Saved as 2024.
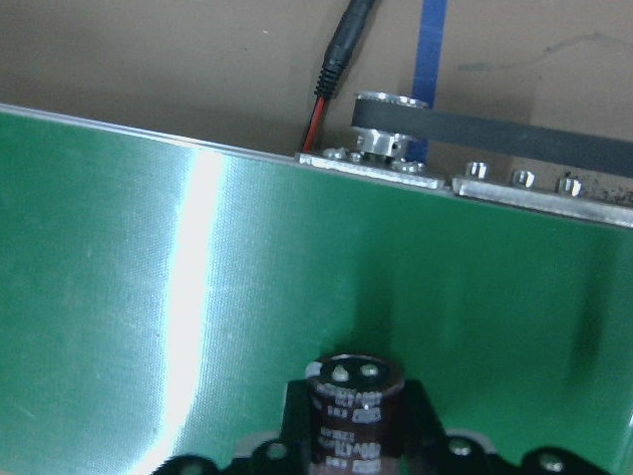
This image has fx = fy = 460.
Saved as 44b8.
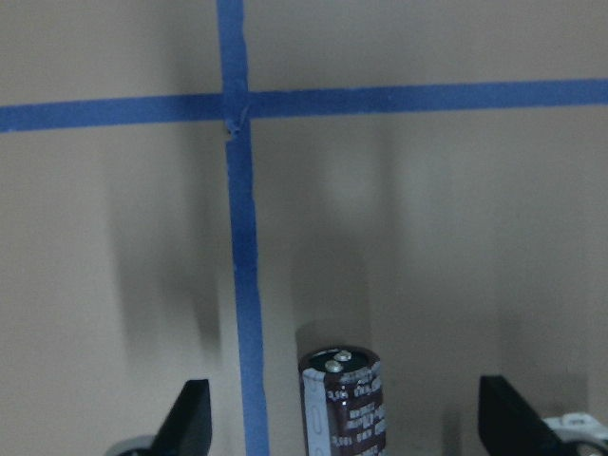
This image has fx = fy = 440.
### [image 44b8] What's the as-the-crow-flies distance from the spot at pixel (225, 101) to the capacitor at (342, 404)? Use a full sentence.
Measured in 3D, the distance from the spot at pixel (225, 101) to the capacitor at (342, 404) is 117 millimeters.

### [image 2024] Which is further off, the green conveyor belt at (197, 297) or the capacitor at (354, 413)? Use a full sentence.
Seen from the camera, of the green conveyor belt at (197, 297) and the capacitor at (354, 413) the further one is the green conveyor belt.

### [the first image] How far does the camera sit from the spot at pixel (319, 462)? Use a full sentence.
From the lens, the spot at pixel (319, 462) is about 140 millimeters away.

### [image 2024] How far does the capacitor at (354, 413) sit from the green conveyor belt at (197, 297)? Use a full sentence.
The real-world distance between the green conveyor belt at (197, 297) and the capacitor at (354, 413) is approximately 69 millimeters.

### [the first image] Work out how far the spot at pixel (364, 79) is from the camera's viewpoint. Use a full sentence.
The photo places the spot at pixel (364, 79) at a depth of 206 millimeters.

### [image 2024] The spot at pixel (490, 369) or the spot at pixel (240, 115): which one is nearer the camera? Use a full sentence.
Comparing the spot at pixel (490, 369) and the spot at pixel (240, 115), the smaller distance from the camera belongs to the spot at pixel (490, 369).

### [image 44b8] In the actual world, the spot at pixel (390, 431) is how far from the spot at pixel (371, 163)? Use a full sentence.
Between the spot at pixel (390, 431) and the spot at pixel (371, 163), the distance is 109 millimeters.

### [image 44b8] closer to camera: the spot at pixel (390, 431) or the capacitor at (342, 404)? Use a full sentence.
Of the spot at pixel (390, 431) and the capacitor at (342, 404), the camera is closer to the capacitor at (342, 404).

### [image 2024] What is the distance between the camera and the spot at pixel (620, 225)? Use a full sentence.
Along the camera's viewing axis, the spot at pixel (620, 225) is 135 millimeters out.

